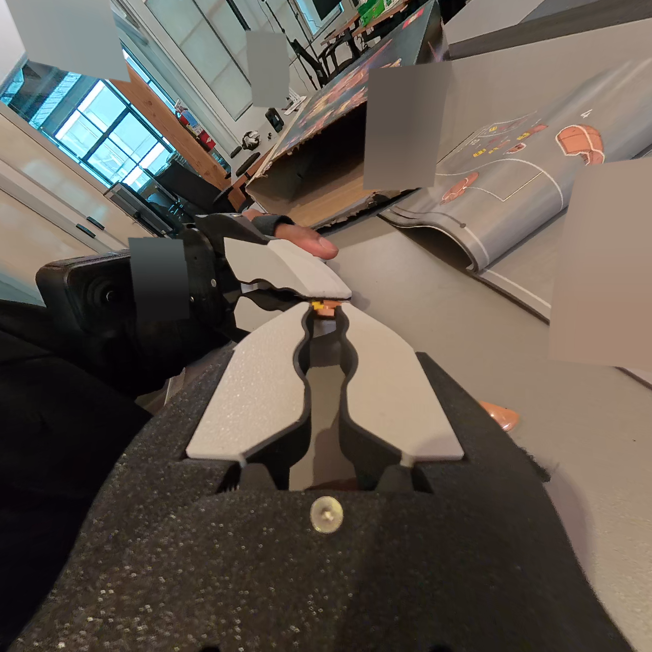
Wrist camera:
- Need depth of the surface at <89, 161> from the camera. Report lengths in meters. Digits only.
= 4.145
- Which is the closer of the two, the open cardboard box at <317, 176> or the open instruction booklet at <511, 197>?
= open instruction booklet
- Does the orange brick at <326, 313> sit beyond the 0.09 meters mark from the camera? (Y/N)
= Y
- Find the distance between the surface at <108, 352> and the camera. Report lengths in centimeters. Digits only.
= 33.7
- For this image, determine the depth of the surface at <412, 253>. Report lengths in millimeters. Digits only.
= 234
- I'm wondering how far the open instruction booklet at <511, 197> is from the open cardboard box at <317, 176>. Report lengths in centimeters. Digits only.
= 40.0
